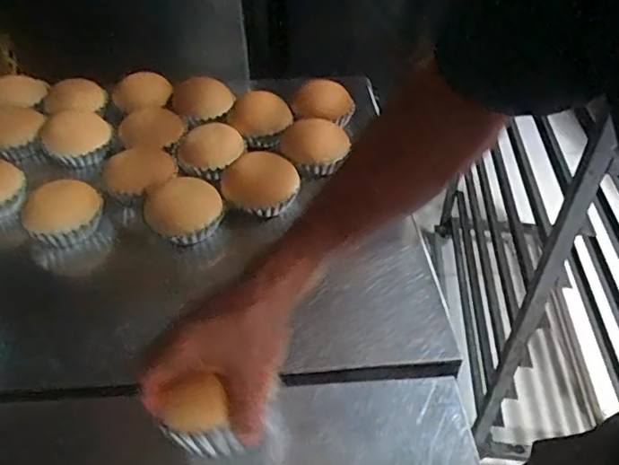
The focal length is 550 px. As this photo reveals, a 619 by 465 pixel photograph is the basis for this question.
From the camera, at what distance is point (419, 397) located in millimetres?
501

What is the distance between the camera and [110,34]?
71.6 centimetres

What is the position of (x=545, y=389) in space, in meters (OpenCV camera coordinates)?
(0.556, 0.368, 1.285)

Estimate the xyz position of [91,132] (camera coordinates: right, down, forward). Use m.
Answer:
(-0.304, -0.139, 0.761)

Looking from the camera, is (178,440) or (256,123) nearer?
(178,440)

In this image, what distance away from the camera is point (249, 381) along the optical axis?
16.11 inches

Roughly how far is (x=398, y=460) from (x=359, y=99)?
20.84 inches

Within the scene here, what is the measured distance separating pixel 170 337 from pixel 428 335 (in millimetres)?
268

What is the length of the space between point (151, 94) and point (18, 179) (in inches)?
10.50

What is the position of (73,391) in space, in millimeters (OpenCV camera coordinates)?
(-215, 145, 498)

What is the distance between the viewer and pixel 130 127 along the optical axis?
2.522ft

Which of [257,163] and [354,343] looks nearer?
[354,343]

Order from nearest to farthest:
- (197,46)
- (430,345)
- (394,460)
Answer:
1. (394,460)
2. (430,345)
3. (197,46)

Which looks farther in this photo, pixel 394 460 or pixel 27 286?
pixel 27 286

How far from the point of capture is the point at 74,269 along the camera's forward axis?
0.647 metres

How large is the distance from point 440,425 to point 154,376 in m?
0.249

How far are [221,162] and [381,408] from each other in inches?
14.89

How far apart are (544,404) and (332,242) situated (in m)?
1.091

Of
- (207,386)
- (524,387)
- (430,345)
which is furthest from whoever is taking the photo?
(524,387)

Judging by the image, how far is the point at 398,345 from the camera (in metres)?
0.543

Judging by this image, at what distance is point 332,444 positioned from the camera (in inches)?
18.58

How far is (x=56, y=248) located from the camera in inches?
24.86

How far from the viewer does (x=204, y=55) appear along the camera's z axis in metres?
0.917
